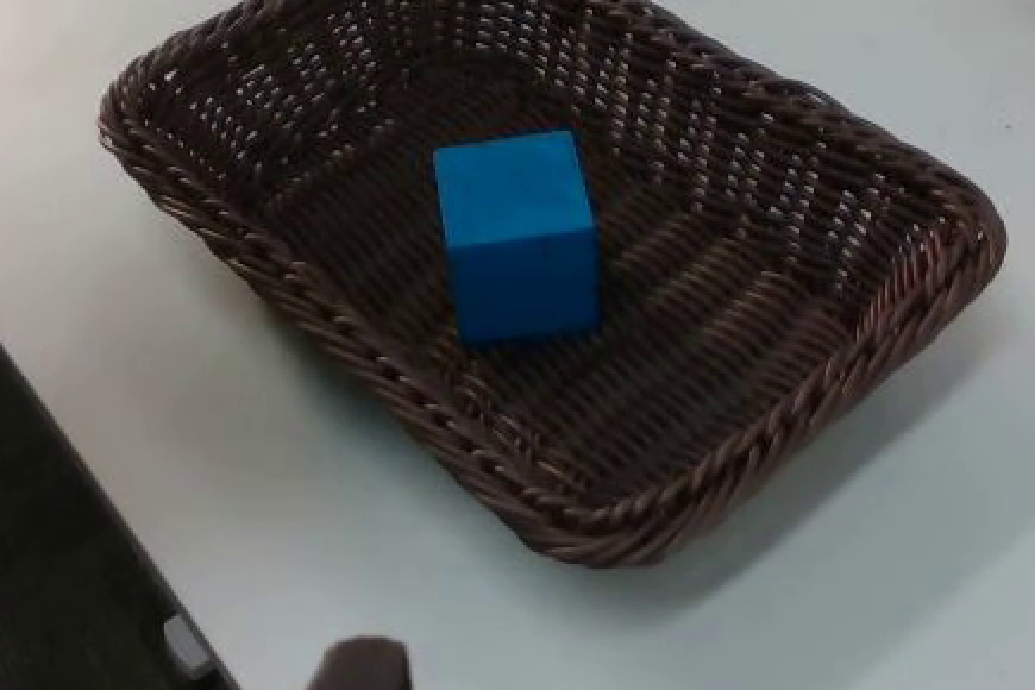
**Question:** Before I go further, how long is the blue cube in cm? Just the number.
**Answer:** 6.9

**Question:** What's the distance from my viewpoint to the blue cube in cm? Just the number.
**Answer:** 47.4

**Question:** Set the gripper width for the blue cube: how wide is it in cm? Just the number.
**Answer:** 4.9

